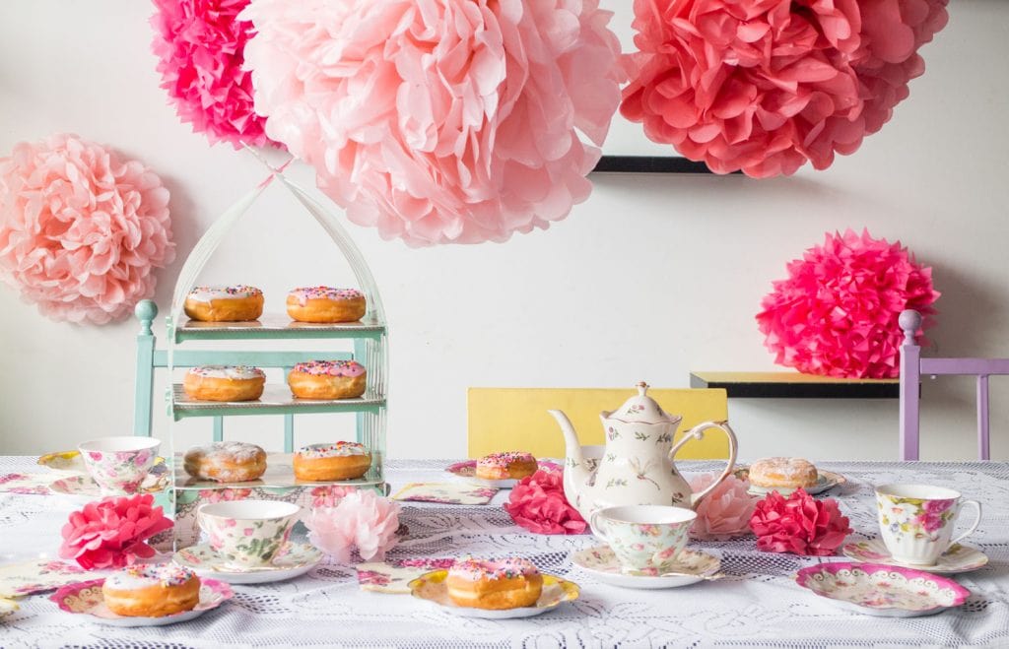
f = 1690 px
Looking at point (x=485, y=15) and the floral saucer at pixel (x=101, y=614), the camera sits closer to point (x=485, y=15).
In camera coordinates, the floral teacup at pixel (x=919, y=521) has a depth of 1.68 metres.
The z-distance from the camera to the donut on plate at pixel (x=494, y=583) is 1.54 metres.
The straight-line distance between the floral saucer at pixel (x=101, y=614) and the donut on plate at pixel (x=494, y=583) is 0.36 metres.
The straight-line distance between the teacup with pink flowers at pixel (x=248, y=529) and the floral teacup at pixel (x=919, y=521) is 0.66 metres.
